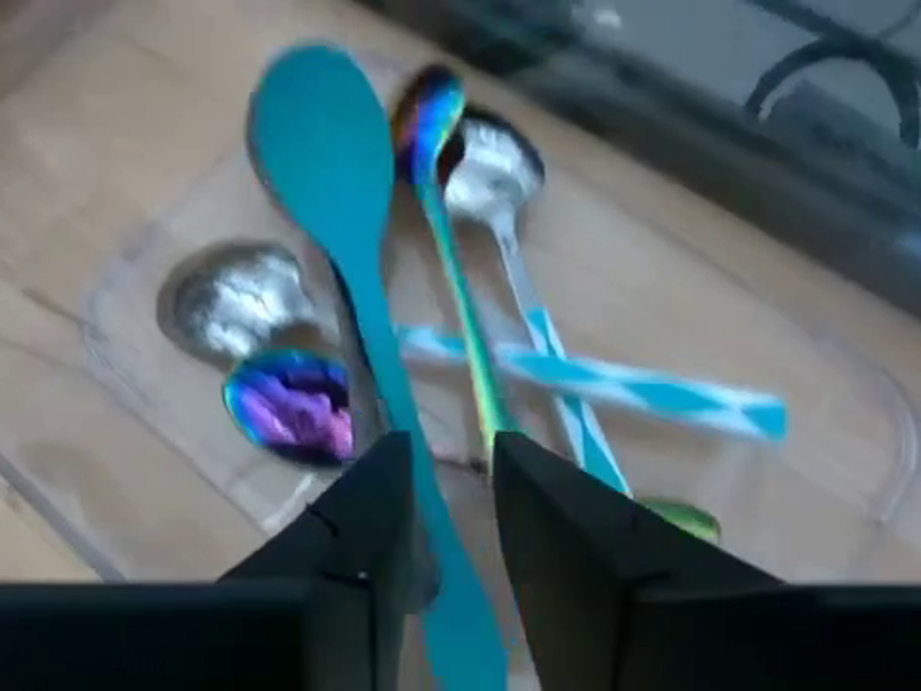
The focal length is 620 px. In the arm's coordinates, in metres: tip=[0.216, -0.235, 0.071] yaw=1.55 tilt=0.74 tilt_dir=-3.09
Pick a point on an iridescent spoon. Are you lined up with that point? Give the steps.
Iridescent spoon: at (428, 108)
Where the gripper would land if lowered straight down: (446, 502)
Gap right in the picture ≈ -0.002 m
Gap up in the picture ≈ 0.115 m
Picture right, in the arm's axes = (cos(yaw), sin(yaw)) = (cos(1.55), sin(1.55)) = (0.021, 1.000)
Picture up, in the arm's axes = (-sin(yaw), cos(yaw)) = (-1.000, 0.021)
Move = gap right × picture right + gap up × picture up = -0.002 × (0.021, 1.000) + 0.115 × (-1.000, 0.021) = (-0.115, 0.000) m
Goal = tip + move = (0.216, -0.235) + (-0.115, 0.000) = (0.101, -0.235) m
Distance to move = √((-0.115)² + 0.000²) = 0.115 m
Lined up (within 0.02 m)? 0.115 ≥ 0.02, so no
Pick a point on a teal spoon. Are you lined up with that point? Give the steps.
Teal spoon: at (317, 123)
Where the gripper would land if lowered straight down: (446, 502)
Gap right in the picture ≈ -0.034 m
Gap up in the picture ≈ 0.102 m
Picture right, in the arm's axes = (cos(yaw), sin(yaw)) = (cos(1.55), sin(1.55)) = (0.021, 1.000)
Picture up, in the arm's axes = (-sin(yaw), cos(yaw)) = (-1.000, 0.021)
Move = gap right × picture right + gap up × picture up = -0.034 × (0.021, 1.000) + 0.102 × (-1.000, 0.021) = (-0.103, -0.032) m
Goal = tip + move = (0.216, -0.235) + (-0.103, -0.032) = (0.113, -0.267) m
Distance to move = √((-0.103)² + (-0.032)²) = 0.108 m
Lined up (within 0.02 m)? 0.108 ≥ 0.02, so no
